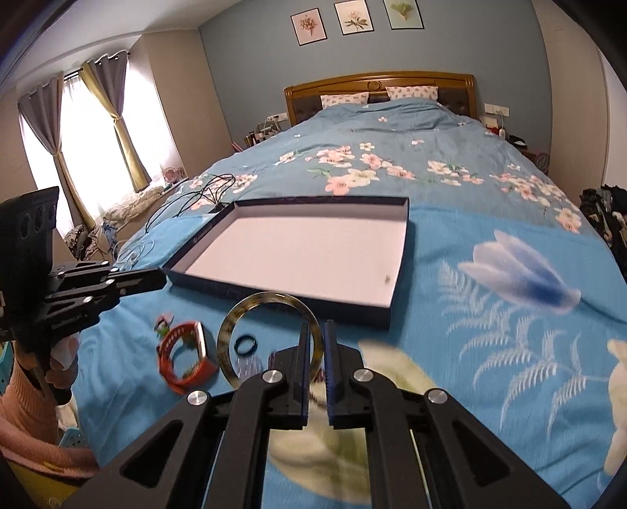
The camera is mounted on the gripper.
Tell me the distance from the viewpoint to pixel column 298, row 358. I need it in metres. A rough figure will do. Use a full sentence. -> Pixel column 298, row 358 has a depth from the camera of 0.09 metres.
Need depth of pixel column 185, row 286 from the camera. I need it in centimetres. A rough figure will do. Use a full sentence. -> Pixel column 185, row 286 is at a depth of 29 centimetres.
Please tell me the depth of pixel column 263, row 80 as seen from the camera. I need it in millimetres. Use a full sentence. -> Along the camera's viewing axis, pixel column 263, row 80 is 1943 millimetres out.
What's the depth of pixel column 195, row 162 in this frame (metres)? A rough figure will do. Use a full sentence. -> From where the picture was taken, pixel column 195, row 162 is about 2.24 metres away.
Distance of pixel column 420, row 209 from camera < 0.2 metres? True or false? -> False
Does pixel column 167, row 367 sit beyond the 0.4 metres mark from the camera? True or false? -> False
